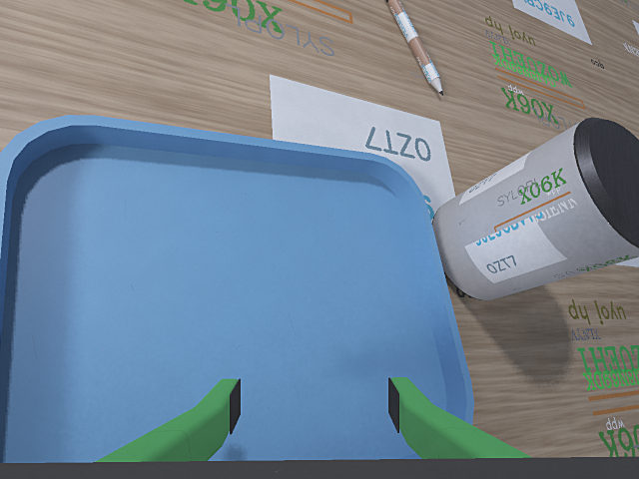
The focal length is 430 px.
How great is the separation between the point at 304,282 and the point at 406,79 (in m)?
0.20

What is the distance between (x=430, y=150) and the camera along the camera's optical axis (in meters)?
0.32

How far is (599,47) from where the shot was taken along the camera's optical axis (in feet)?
1.78

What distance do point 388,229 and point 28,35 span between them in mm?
217

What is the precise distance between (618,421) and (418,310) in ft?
0.61

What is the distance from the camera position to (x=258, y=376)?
199 millimetres

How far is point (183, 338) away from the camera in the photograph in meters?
0.19

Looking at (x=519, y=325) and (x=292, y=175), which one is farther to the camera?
(x=519, y=325)

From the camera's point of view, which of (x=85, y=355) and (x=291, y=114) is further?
(x=291, y=114)

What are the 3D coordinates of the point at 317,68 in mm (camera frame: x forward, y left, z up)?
(294, 2, 118)

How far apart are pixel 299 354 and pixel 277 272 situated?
4.3cm

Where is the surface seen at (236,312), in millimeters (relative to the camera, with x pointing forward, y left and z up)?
(205, 40, -35)

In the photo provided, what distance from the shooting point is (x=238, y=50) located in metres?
0.27

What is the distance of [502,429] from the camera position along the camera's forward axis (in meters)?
0.26

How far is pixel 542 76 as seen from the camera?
0.44m

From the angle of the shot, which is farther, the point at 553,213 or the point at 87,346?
the point at 553,213

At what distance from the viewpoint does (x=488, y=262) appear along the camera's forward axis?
0.813 feet
